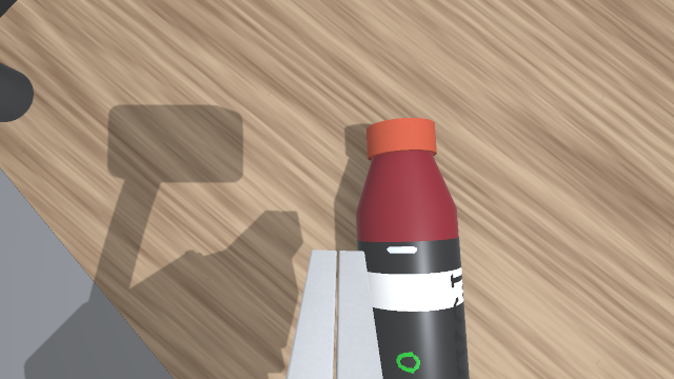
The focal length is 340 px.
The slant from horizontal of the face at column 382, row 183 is 44 degrees.
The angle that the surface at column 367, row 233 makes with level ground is 60 degrees.
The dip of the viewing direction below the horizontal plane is 85 degrees.
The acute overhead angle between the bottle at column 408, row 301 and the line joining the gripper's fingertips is 86 degrees.
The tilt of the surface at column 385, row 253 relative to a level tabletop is 34 degrees.
